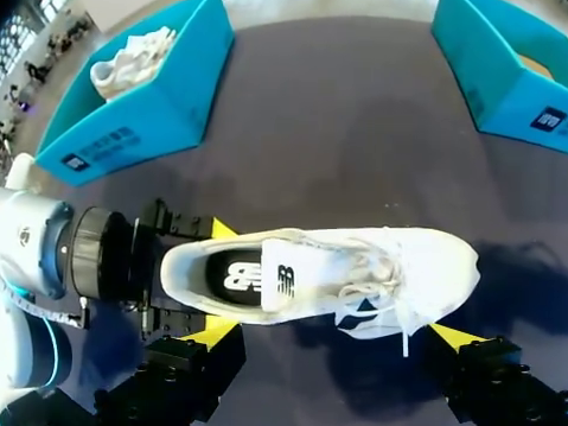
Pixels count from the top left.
hey which is further back, the shoe at pixel (x=329, y=277) or the point at (x=336, y=32)
Answer:
That would be the point at (x=336, y=32).
hey which is further back, the point at (x=332, y=275) or the point at (x=333, y=372)
Answer:
That would be the point at (x=333, y=372).
hey which is further back, the point at (x=381, y=140) or the point at (x=145, y=255)
Answer:
That would be the point at (x=381, y=140).
How far away does the point at (x=229, y=307) sit from the point where this was shot?
Answer:
I'd say 19.6 centimeters.
